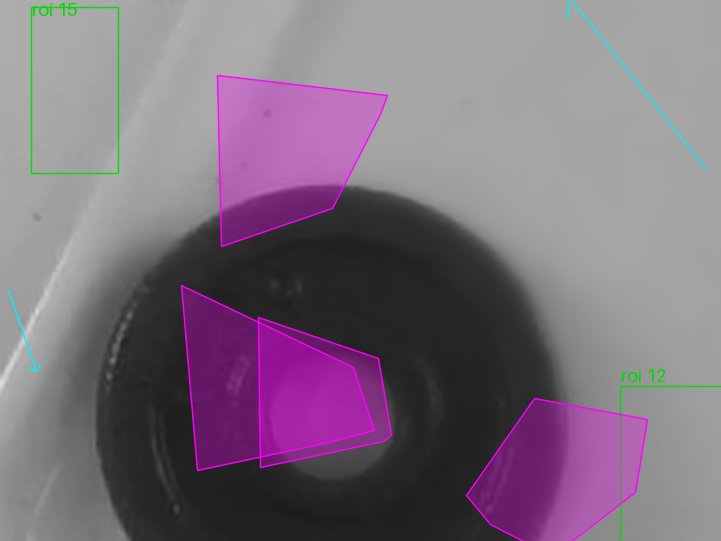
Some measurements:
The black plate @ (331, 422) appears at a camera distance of 10.6 inches.
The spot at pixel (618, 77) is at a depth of 11.6 inches.
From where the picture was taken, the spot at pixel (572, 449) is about 10.7 inches away.
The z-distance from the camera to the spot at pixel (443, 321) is 10.4 inches.
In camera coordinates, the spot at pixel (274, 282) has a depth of 10.4 inches.
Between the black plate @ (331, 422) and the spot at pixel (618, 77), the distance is 3.8 inches.
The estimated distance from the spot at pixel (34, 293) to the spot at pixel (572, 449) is 4.5 inches.
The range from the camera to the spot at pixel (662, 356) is 11.0 inches.
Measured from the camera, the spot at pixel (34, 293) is 10.7 inches away.
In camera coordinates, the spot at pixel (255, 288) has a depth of 10.4 inches.
